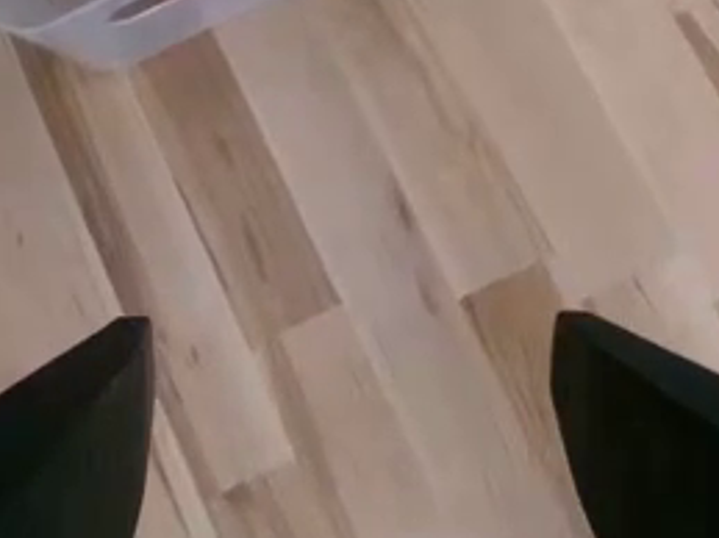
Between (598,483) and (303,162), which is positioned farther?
(303,162)

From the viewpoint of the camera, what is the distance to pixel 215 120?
395mm

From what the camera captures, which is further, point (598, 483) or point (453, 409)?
point (453, 409)

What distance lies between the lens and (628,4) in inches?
15.32

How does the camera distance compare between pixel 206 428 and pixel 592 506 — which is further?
pixel 206 428

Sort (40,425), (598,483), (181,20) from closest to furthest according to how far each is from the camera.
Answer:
(40,425)
(598,483)
(181,20)

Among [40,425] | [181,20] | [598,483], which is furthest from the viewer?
[181,20]

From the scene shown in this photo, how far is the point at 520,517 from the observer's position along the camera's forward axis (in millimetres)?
375

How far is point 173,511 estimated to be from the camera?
1.253 feet

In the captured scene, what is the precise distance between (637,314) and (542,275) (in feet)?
0.132

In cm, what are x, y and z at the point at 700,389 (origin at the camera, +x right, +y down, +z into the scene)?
(3.1, 1.1, 8.7)

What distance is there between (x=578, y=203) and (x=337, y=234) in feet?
0.333

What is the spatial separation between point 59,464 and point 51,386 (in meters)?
0.013

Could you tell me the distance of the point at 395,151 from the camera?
39.0 cm

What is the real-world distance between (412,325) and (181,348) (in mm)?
99

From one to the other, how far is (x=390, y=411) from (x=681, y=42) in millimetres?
198

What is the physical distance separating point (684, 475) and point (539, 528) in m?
0.307

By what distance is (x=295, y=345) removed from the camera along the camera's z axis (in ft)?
1.263

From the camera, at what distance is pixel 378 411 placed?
381 millimetres

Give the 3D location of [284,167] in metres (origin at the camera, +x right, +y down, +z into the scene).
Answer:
(-0.033, -0.045, 0.392)

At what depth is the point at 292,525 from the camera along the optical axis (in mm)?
379

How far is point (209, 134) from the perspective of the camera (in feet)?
1.294

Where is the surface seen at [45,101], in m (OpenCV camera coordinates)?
(-0.145, -0.077, 0.400)
